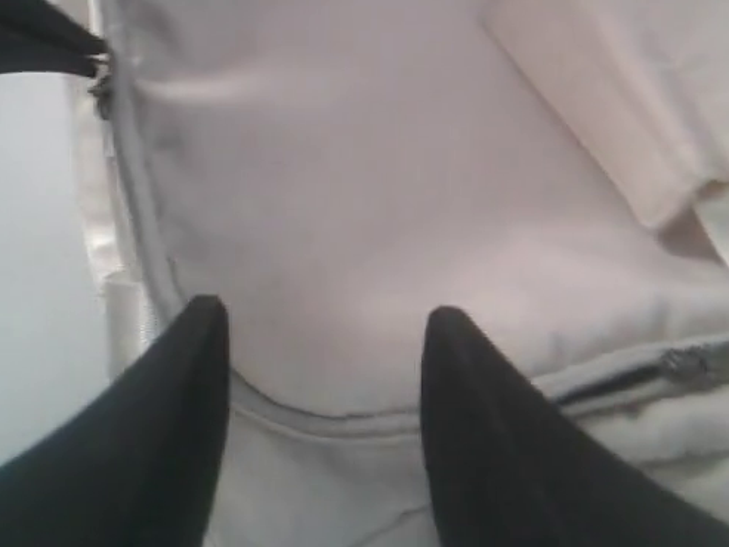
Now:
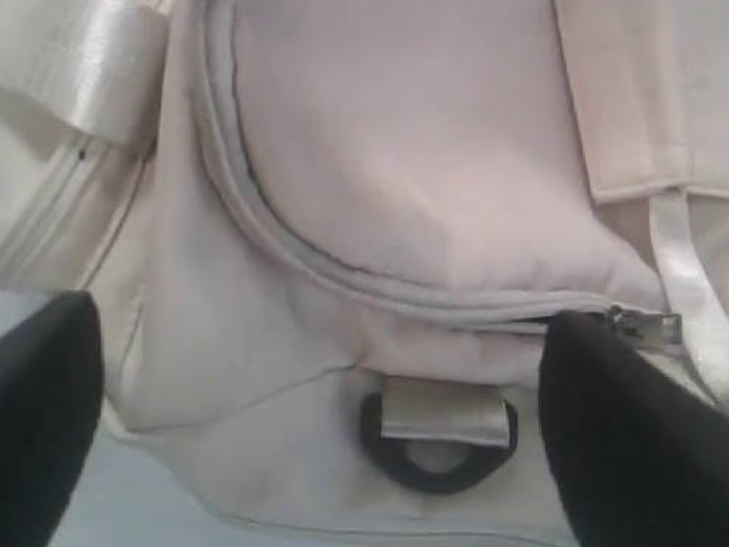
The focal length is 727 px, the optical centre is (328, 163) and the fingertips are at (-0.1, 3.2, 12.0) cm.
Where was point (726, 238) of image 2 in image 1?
out of view
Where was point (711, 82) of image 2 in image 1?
[706, 54]
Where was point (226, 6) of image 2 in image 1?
[161, 260]
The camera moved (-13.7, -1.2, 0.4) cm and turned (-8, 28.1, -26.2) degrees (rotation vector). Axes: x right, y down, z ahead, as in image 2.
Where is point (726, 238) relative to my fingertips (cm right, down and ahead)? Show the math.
In image 1: out of view, so can't triangulate
Estimated depth ≈ 28.5 cm
Right of the camera ≈ 15.4 cm
Down from the camera ≈ 2.9 cm
From the fingertips = (right, down, depth) - fingertips = (15.4, 2.9, 28.5) - (-0.1, 3.2, 12.0) = (15.5, -0.3, 16.5) cm
Would the fingertips close on that exact spot? no
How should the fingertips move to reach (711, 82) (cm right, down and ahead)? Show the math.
In image 1: (706, 54)
Lens distortion: small
With the camera's turn undone = (706, 54) rotated by (8, -28.1, 26.2) degrees = (363, 54)
Shift in x = 363 - 711 = -348 px
Pixels from centre = 363 - 328 = 35 px
Depth = (focal length · move right - pixels from centre · move ahead) / shift = (727 · (-13.7) - 35 · 0.4) / (-348) = (-9959.9 - 14) / (-348) = -9973.9 / (-348) = 28.7 cm
Right of the camera ≈ 15.0 cm
Down from the camera ≈ -3.2 cm
From the fingertips = (right, down, depth) - fingertips = (15.0, -3.2, 28.7) - (-0.1, 3.2, 12.0) = (15.1, -6.4, 16.7) cm
Would the fingertips close on that exact spot? no
